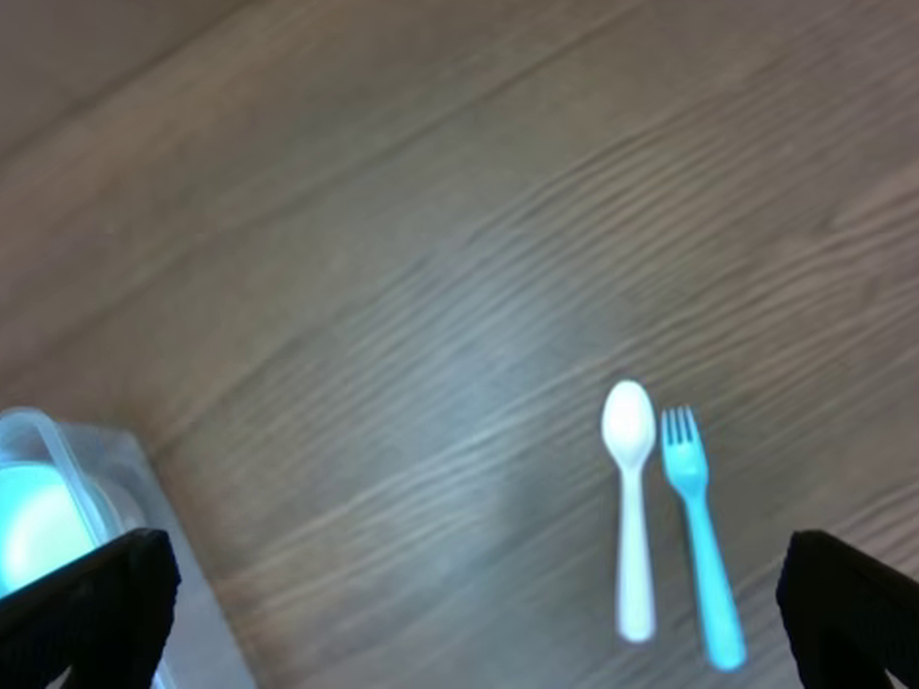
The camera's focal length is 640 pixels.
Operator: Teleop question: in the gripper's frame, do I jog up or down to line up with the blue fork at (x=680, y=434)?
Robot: down
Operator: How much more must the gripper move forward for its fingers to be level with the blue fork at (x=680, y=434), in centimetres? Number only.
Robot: 27.2
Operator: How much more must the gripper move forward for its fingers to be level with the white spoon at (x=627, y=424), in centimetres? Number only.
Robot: 27.3
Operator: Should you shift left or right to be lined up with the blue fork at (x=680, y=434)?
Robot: right
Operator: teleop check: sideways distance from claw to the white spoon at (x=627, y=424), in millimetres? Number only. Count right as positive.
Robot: +100
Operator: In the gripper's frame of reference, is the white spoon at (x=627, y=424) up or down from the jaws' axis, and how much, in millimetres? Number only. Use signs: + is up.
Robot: -150
